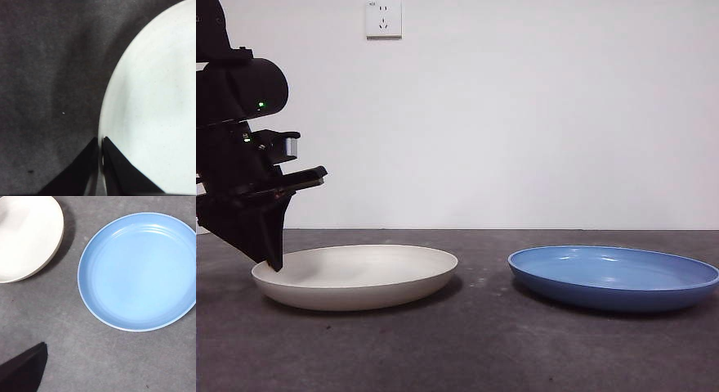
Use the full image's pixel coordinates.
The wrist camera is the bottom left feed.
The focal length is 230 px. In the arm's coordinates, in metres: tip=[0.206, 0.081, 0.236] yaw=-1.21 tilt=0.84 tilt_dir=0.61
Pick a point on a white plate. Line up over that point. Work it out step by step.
White plate: pixel (12, 235)
Where the gripper would land: (163, 380)
Error right in the picture ~ -0.277 m
Error up in the picture ~ 0.269 m
Picture right, in the arm's axes = (cos(yaw), sin(yaw)) = (cos(-1.21), sin(-1.21)) = (0.353, -0.936)
Picture up, in the arm's axes = (-sin(yaw), cos(yaw)) = (0.936, 0.353)
Move = error right * picture right + error up * picture up = -0.277 * (0.353, -0.936) + 0.269 * (0.936, 0.353) = (0.154, 0.354) m
Goal = tip + move = (0.206, 0.081) + (0.154, 0.354) = (0.360, 0.435) m
Length of the move = sqrt(0.154**2 + 0.354**2) = 0.386 m
Lined up already (within 0.02 m)? 0.386 >= 0.02, so no
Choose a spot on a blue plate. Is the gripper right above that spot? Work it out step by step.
Blue plate: pixel (142, 271)
Where the gripper would land: (163, 380)
Error right in the picture ~ -0.023 m
Error up in the picture ~ 0.164 m
Picture right, in the arm's axes = (cos(yaw), sin(yaw)) = (cos(-1.21), sin(-1.21)) = (0.353, -0.936)
Picture up, in the arm's axes = (-sin(yaw), cos(yaw)) = (0.936, 0.353)
Move = error right * picture right + error up * picture up = -0.023 * (0.353, -0.936) + 0.164 * (0.936, 0.353) = (0.145, 0.079) m
Goal = tip + move = (0.206, 0.081) + (0.145, 0.079) = (0.351, 0.160) m
Length of the move = sqrt(0.145**2 + 0.079**2) = 0.165 m
Lined up (within 0.02 m)? 0.165 >= 0.02, so no
